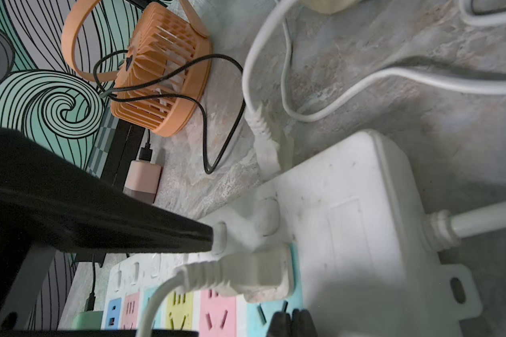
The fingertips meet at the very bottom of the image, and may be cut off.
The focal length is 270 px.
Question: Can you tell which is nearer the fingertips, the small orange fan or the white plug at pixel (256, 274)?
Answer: the white plug

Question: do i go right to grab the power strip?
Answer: yes

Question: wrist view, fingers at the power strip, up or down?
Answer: up

